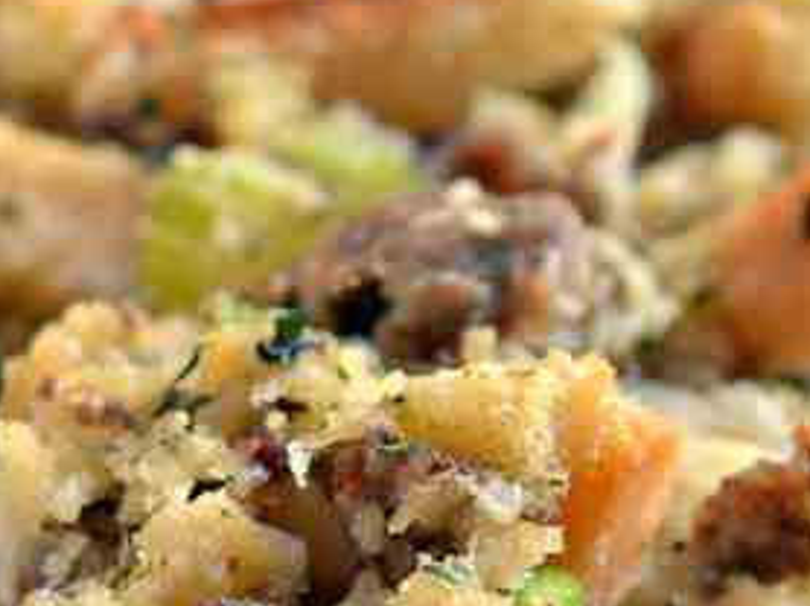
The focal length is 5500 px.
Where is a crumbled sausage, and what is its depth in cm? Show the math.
Location: (455, 272)
Edges: (295, 286), (598, 260)
Span in the image = sqrt((598 - 295)^2 + (286 - 260)^2) = 304 px
True span ≈ 1.9 cm
Depth = focal length * true span / span in the image = 5500 * 1.9 / 304 = 34.4 cm
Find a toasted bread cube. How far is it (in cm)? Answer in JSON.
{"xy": [394, 18], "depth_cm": 37.6}
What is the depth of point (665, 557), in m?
0.333
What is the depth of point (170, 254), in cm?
35.9
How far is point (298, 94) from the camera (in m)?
0.374
